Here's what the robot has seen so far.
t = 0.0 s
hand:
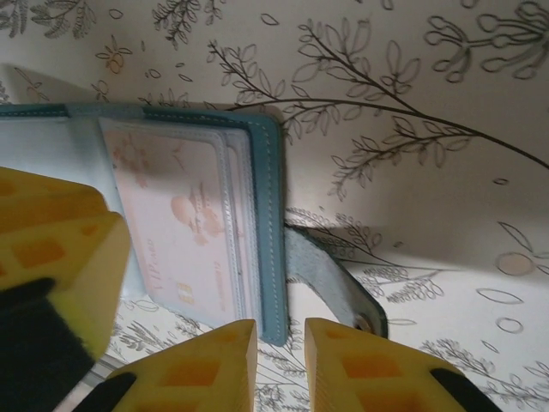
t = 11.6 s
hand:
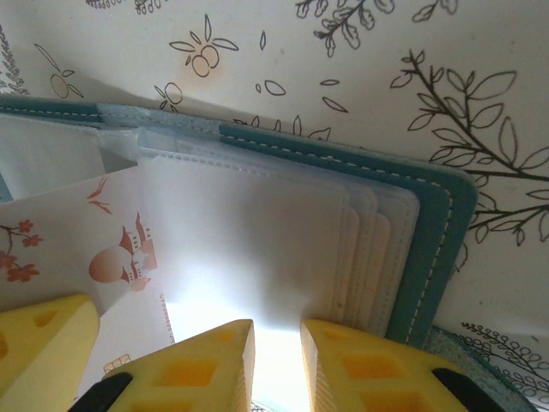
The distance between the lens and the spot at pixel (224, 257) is 9.3 centimeters.
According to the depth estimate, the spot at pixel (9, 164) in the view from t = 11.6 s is 11.3 centimeters from the camera.
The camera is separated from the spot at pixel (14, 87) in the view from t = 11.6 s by 12.6 centimeters.
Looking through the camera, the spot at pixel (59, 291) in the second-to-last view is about 7.4 centimeters away.
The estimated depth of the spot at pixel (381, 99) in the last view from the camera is 6.3 centimeters.
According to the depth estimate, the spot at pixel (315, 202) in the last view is 7.3 centimeters from the camera.
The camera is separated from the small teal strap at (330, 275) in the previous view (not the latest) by 11.5 centimeters.
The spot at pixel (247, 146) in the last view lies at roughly 8.0 centimeters from the camera.
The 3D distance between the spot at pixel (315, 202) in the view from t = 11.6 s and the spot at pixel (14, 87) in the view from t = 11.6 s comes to 12.8 centimeters.
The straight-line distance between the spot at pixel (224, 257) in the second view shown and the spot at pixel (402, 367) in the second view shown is 5.1 centimeters.
